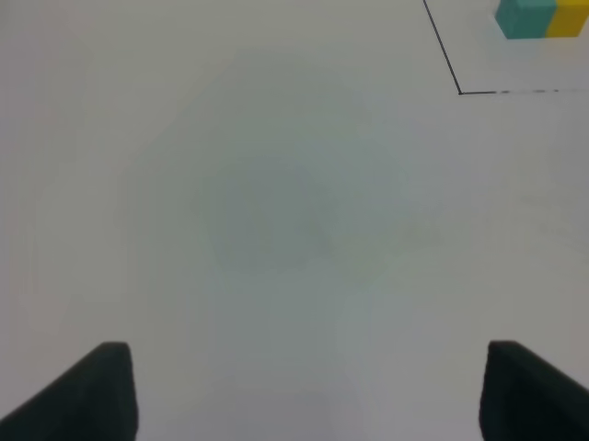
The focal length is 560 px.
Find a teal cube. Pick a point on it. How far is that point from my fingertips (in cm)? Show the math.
Where the fingertips would meet: at (314, 359), depth ≈ 12.4 cm
Teal cube: at (522, 18), depth ≈ 56.2 cm
Forward = object depth − fingertip depth = 56.2 − 12.4 = 43.8 cm
Right of the fingertips ≈ 21.9 cm
Down from the fingertips ≈ -23.5 cm
Straight-line distance = √(forward² + right² + down²) = √(43.8² + 21.9² + (-23.5)²) = 54.3 cm
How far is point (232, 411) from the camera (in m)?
0.343
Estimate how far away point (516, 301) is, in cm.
39.7
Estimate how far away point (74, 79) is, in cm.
51.8
